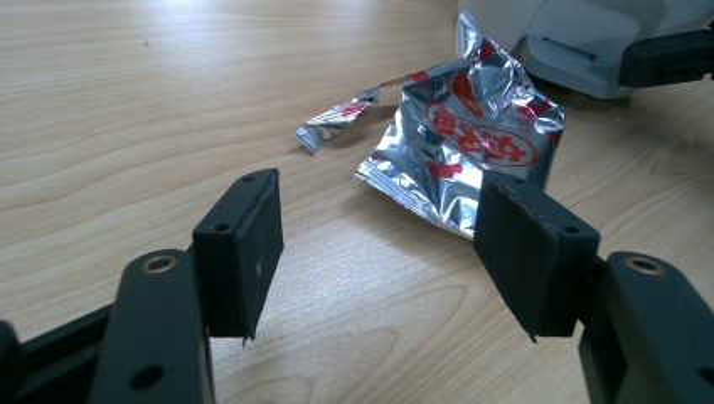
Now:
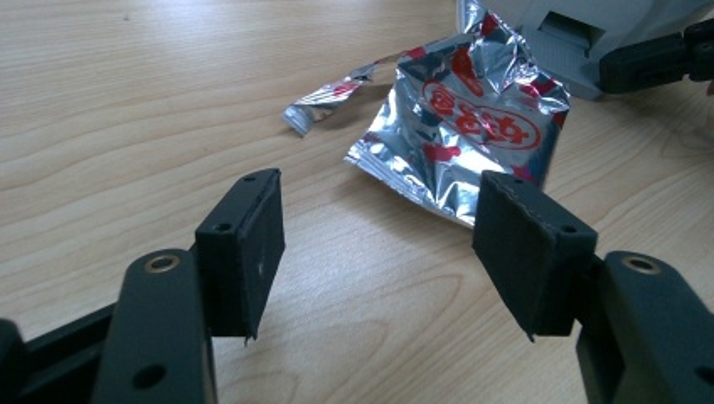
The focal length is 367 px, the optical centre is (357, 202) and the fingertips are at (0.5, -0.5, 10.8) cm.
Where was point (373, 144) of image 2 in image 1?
[381, 162]
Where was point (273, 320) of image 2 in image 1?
[288, 328]
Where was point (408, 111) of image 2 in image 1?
[412, 131]
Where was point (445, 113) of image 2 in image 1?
[447, 133]
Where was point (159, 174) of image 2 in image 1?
[178, 189]
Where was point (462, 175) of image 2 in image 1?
[464, 191]
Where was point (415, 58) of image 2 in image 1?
[418, 81]
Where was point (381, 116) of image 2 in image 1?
[388, 136]
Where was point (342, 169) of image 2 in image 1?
[351, 185]
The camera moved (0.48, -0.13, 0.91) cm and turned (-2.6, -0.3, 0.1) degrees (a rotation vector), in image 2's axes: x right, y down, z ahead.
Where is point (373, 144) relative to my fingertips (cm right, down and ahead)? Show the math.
Match in image 1: (381, 162)
Lens distortion: small
Without the rotation = (381, 162) rotated by (2.6, 0.3, -0.1) degrees = (383, 145)
Disparity in x = 383 - 373 = 10 px
Pixels from centre = 383 - 357 = 26 px
Depth = (focal length × move right - pixels from centre × move ahead) / disparity = (367 × 0.48 - 26 × 0.91) / 10 = (176.16 - 23.66) / 10 = 152.5 / 10 = 15.2 cm
Right of the camera = (x - centre x) × depth / focal length = (373 - 357) × 15.2 / 367 = 0.7 cm
Down from the camera = (y - centre y) × depth / focal length = (144 - 202) × 15.2 / 367 = -2.4 cm
From the fingertips = (right, down, depth) - fingertips = (0.7, -2.4, 15.2) - (0.5, -0.5, 10.8) = (0.2, -1.9, 4.4) cm
Would closing now pinch that exact spot? no
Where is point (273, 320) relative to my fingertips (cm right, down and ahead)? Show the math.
Match in image 1: (288, 328)
Lens distortion: small
Without the rotation = (288, 328) rotated by (2.6, 0.3, -0.1) degrees = (291, 310)
Disparity in x = 291 - 273 = 18 px
Pixels from centre = 291 - 357 = -66 px
Depth = (focal length × move right - pixels from centre × move ahead) / disparity = (367 × 0.48 - (-66) × 0.91) / 18 = (176.16 - (-60.06)) / 18 = 236.22 / 18 = 13.1 cm
Right of the camera = (x - centre x) × depth / focal length = (273 - 357) × 13.1 / 367 = -3.0 cm
Down from the camera = (y - centre y) × depth / focal length = (320 - 202) × 13.1 / 367 = 4.2 cm
From the fingertips = (right, down, depth) - fingertips = (-3.0, 4.2, 13.1) - (0.5, -0.5, 10.8) = (-3.5, 4.7, 2.3) cm
Would closing now pinch that exact spot? no
